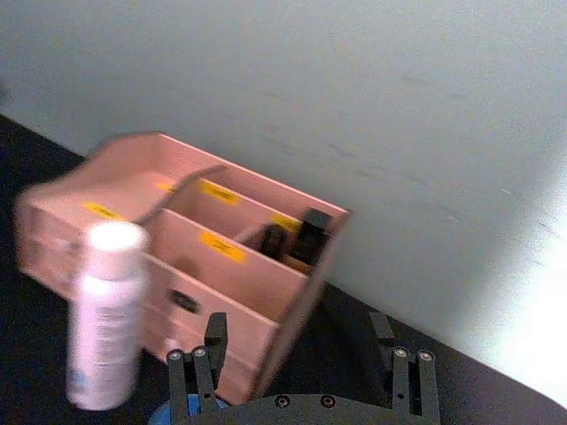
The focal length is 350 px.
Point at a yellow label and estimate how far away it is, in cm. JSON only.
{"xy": [223, 247], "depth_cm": 33.1}
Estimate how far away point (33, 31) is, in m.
0.633
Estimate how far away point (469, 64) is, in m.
0.369
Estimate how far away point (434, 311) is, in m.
0.462
